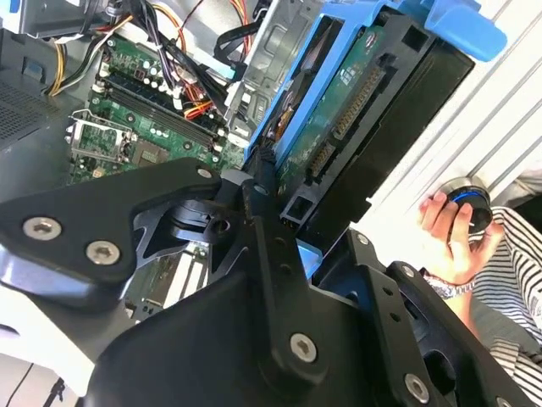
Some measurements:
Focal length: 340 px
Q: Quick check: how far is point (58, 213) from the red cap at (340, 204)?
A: I can't tell, because I don't see any red cap.
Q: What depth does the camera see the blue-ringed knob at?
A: Somewhere near 0.425m.
